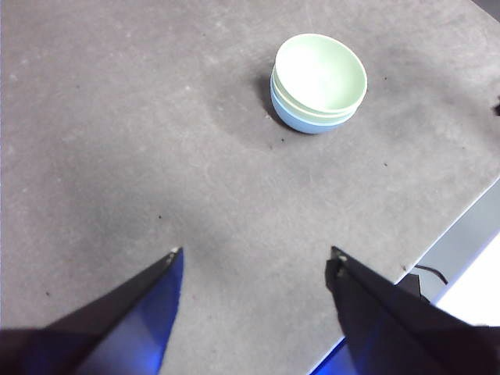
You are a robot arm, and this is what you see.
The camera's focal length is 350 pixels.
Input: Is the blue bowl located at (305, 125) to the gripper's left or to its right?
Output: right
Input: camera to the blue bowl located at (305, 125) distance pls
(in mm) Number only.
Output: 525
